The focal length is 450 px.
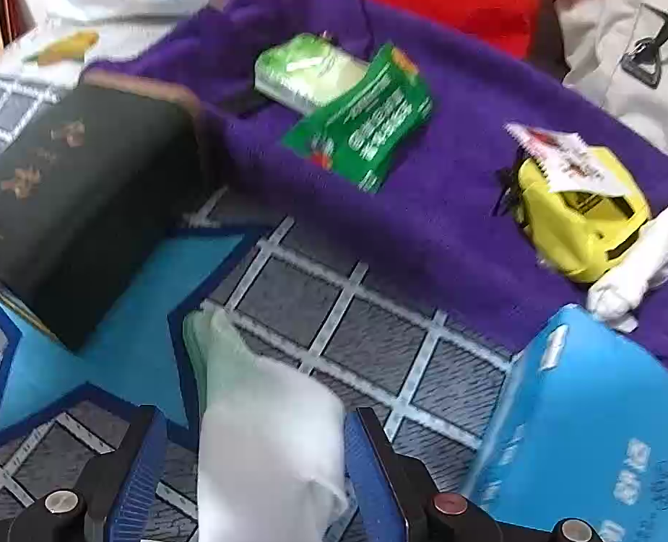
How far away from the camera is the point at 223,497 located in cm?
12.0

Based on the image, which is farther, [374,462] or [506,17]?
[506,17]

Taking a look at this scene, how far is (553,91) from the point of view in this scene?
0.924 feet

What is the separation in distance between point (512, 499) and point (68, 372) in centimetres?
18.2

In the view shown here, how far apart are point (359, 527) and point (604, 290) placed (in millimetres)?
155

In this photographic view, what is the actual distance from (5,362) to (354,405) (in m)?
0.16

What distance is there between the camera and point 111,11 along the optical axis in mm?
333

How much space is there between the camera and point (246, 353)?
0.16 metres

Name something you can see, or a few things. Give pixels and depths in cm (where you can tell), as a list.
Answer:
- yellow tape measure (574, 216): 18.9 cm
- rolled white sock (639, 260)
- blue tissue box (592, 448): 11.5 cm
- purple towel (449, 159): 25.5 cm
- green tissue pack (305, 69): 25.1 cm
- green sachet (365, 120): 24.1 cm

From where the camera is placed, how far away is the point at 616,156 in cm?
26.8

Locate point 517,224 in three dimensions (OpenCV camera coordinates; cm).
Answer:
(10.1, -2.6, 22.8)

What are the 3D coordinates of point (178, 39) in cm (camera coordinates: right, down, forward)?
(-9.6, -15.6, 25.3)

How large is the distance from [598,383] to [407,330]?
0.292ft

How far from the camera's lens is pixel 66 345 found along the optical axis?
0.533 ft

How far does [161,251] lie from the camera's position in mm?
207

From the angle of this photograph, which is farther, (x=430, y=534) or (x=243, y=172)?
(x=243, y=172)

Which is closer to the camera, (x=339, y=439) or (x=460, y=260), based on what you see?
(x=339, y=439)

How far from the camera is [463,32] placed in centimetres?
31.2
